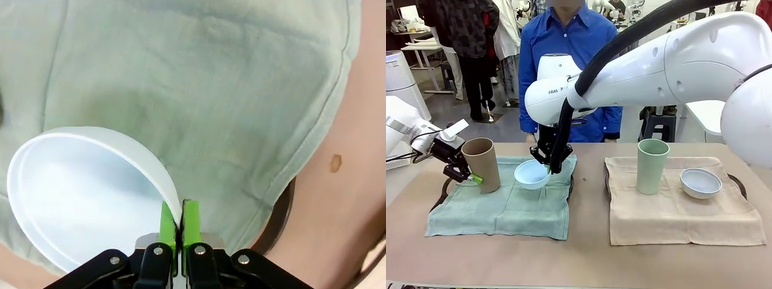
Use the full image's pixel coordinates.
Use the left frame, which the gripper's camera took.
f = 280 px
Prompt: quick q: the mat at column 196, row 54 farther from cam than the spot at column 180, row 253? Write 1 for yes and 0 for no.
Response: 1

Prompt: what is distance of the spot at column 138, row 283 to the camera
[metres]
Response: About 0.086 metres.

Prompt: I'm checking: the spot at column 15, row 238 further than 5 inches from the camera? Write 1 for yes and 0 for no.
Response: 1

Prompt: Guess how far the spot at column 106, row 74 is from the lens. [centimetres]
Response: About 19.2 centimetres.

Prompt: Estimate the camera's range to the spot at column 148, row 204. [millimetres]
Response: About 172 millimetres.

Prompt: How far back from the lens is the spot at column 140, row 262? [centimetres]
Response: About 10.2 centimetres.

